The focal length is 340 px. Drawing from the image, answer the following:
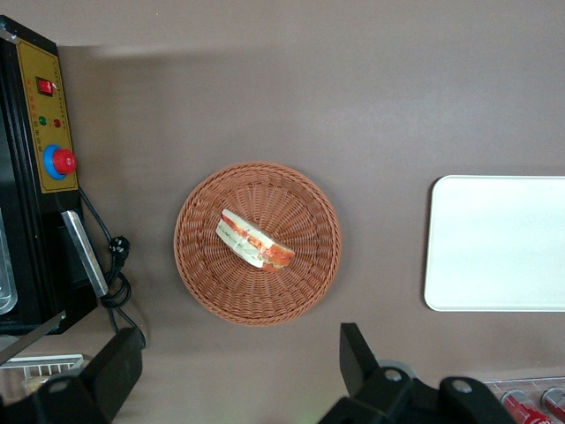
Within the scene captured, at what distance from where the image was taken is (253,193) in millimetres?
629

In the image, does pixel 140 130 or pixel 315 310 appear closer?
pixel 140 130

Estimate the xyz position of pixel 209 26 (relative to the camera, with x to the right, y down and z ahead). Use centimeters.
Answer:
(-13.3, -33.5, 60.2)

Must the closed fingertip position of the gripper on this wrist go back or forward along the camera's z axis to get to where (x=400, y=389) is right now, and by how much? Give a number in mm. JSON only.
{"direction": "back", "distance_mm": 64}

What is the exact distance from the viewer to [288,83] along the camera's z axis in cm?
61.6

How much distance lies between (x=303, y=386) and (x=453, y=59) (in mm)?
689

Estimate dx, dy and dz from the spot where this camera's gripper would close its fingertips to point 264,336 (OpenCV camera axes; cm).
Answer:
(-2.9, 18.9, 52.0)

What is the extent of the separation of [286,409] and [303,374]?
8.6 cm

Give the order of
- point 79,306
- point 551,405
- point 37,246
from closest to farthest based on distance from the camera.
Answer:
point 37,246 < point 79,306 < point 551,405

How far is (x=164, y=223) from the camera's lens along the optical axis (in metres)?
0.65

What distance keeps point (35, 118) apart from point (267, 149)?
1.206ft

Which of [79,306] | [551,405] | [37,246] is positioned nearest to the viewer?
[37,246]

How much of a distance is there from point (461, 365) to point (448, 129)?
471 mm

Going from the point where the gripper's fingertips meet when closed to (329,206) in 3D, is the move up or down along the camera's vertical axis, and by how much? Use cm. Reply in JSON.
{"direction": "up", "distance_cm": 7.0}

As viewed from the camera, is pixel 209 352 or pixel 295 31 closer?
pixel 295 31

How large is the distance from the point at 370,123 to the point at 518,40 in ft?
0.97

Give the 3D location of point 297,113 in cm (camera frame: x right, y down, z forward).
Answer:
(2.2, -18.7, 62.4)

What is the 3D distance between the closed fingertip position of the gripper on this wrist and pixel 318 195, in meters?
0.44

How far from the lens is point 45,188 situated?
1.781ft

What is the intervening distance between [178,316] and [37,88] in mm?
458

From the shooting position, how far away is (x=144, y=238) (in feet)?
2.15

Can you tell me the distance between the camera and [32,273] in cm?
50.9

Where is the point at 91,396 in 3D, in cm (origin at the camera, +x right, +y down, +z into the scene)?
(-6.1, 5.7, 10.8)

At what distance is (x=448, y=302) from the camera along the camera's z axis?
67.1 centimetres

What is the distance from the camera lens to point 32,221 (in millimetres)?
514

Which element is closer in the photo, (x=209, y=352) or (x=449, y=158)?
(x=449, y=158)

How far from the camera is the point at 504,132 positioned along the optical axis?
629mm
